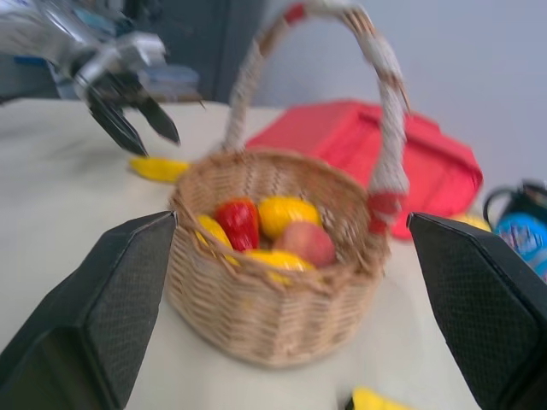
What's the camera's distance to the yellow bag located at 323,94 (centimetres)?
No yellow bag in view, so I can't say.

Estimate how far the spot at 496,336 lies from the basket located at 273,308 in the physical scene. (Unit: centimetres)
16.2 cm.

